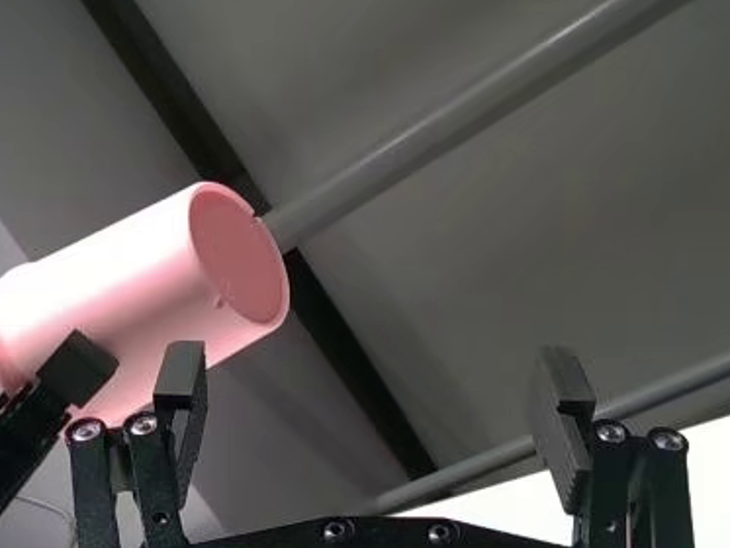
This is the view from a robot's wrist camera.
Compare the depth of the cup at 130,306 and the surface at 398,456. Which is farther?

surface at 398,456

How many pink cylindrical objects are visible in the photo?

Only one.

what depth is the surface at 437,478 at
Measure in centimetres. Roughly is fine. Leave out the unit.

92

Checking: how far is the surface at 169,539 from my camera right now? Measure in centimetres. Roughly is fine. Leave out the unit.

12

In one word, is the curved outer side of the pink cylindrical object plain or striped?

Plain

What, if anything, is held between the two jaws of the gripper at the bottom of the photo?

Nothing is held between the two jaws of that gripper.

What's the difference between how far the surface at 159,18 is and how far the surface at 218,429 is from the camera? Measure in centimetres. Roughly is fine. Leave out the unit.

15

